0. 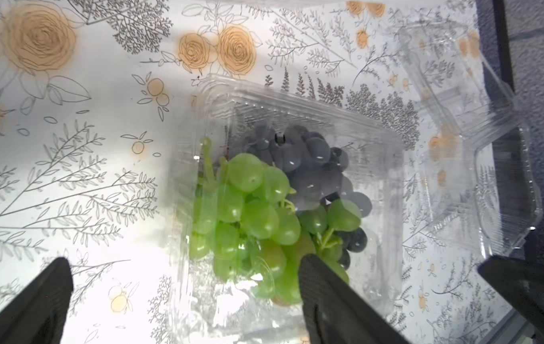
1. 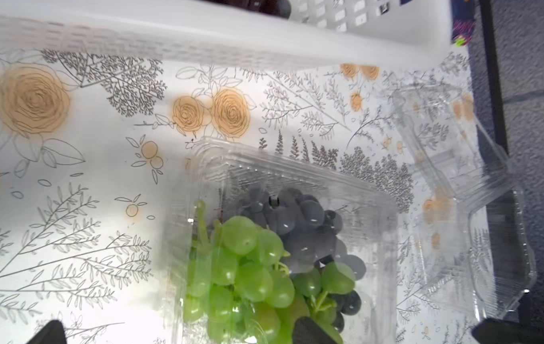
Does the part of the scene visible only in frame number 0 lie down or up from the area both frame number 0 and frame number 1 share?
Down.
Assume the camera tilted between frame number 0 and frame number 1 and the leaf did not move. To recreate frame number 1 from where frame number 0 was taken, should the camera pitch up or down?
Up.
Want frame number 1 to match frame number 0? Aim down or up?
Down.
